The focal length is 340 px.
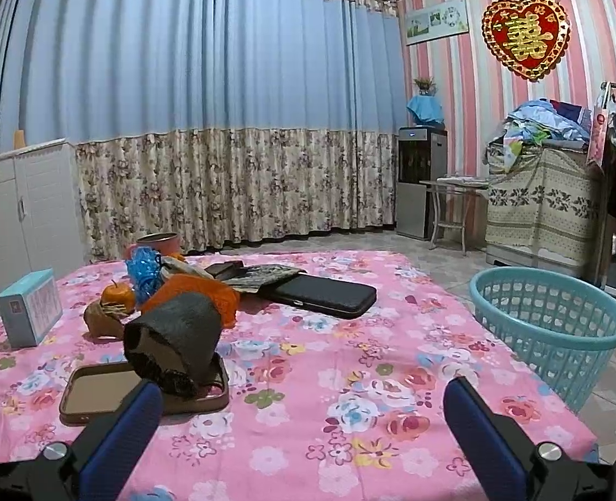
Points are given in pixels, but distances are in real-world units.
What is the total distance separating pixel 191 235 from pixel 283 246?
73.1 cm

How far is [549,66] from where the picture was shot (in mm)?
1835

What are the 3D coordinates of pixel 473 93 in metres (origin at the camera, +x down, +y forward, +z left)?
(-1.409, 2.518, -1.453)

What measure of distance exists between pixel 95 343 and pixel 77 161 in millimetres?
2182

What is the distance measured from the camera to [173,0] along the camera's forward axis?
193.7 cm

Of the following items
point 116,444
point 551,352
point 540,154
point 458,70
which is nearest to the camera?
point 116,444

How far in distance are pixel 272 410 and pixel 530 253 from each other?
7.325 feet

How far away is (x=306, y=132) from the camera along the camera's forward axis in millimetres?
2774

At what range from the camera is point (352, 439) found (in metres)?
0.202

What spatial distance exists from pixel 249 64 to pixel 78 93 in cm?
131.9

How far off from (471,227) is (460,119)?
0.999m

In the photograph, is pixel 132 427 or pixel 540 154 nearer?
pixel 132 427

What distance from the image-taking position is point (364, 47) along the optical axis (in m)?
2.823

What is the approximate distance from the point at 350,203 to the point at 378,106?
3.273 ft

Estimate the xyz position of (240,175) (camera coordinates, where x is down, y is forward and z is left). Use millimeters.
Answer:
(-590, 2578, 523)

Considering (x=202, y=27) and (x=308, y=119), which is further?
(x=308, y=119)

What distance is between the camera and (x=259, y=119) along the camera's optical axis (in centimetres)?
254.8

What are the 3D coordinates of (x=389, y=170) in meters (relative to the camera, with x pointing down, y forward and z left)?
(-0.780, 3.189, -0.794)

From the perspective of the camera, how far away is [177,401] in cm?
23.1

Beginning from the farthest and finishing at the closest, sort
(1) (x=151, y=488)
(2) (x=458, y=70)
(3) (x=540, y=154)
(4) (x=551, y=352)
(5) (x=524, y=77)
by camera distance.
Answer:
(2) (x=458, y=70) > (5) (x=524, y=77) > (3) (x=540, y=154) > (4) (x=551, y=352) > (1) (x=151, y=488)

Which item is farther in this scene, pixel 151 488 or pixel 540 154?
pixel 540 154

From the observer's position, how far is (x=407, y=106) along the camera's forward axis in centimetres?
288.8

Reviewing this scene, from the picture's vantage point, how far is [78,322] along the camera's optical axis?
0.372 meters
